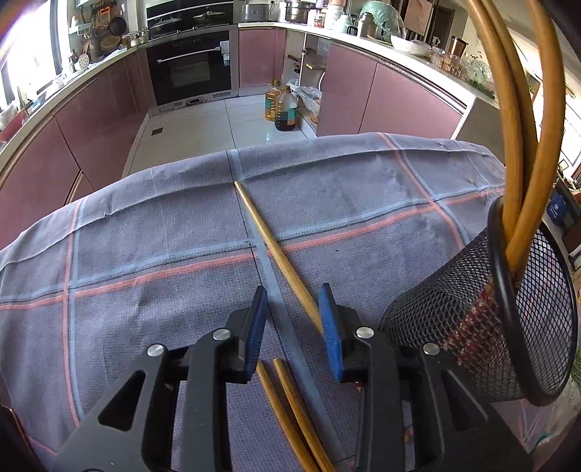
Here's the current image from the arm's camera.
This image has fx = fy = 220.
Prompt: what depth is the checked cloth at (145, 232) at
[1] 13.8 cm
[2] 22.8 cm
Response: 1

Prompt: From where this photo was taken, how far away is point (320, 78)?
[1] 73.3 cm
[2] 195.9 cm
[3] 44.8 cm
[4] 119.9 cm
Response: 4

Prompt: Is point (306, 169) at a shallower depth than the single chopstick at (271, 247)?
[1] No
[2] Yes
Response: 1

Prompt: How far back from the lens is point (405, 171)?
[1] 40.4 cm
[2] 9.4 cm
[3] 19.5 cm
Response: 3

